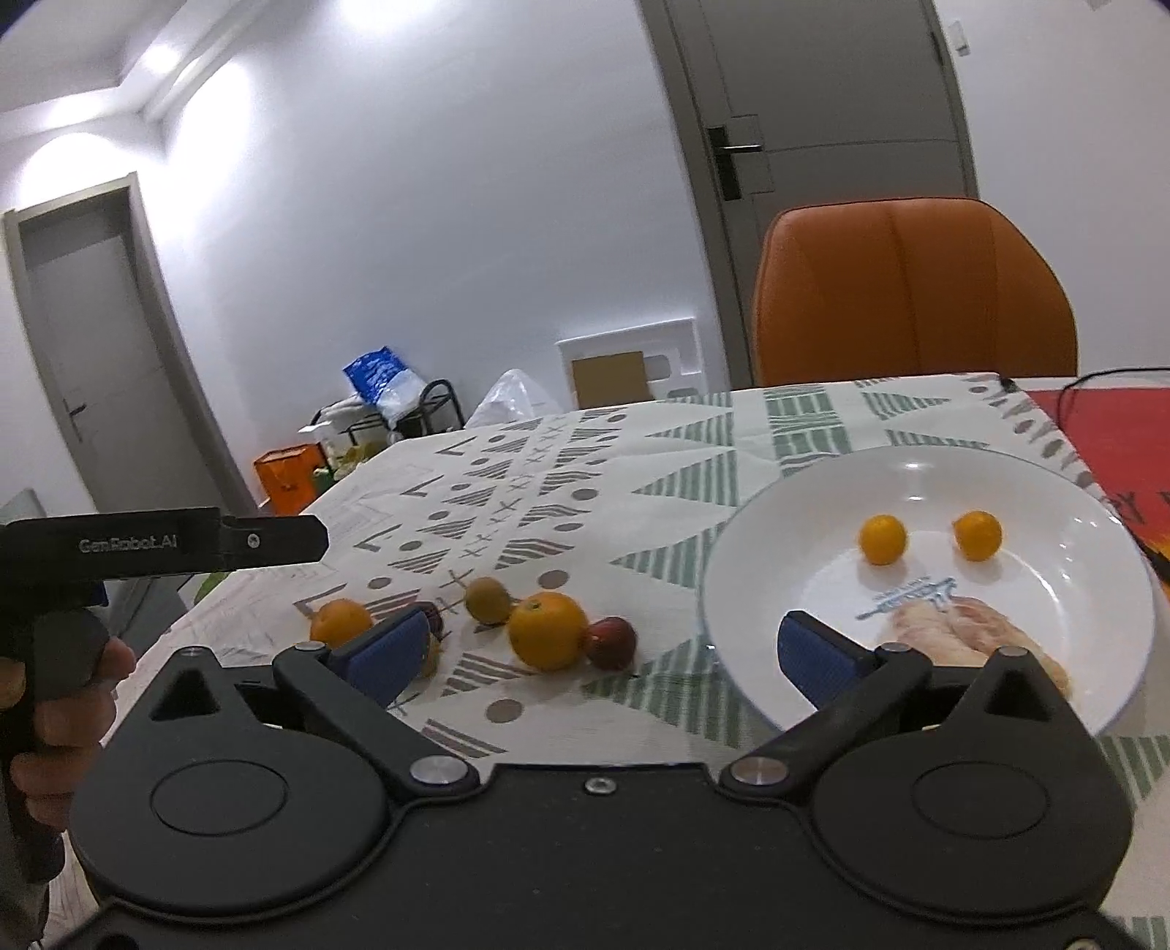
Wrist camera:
**Hit the white plate at (1066, 575) from its right side, as seen in the image: would it move toward the picture's middle?**
yes

**For the quickest grab of the white plate at (1066, 575), should the gripper parked at the left or right edge of the picture be used?**
right

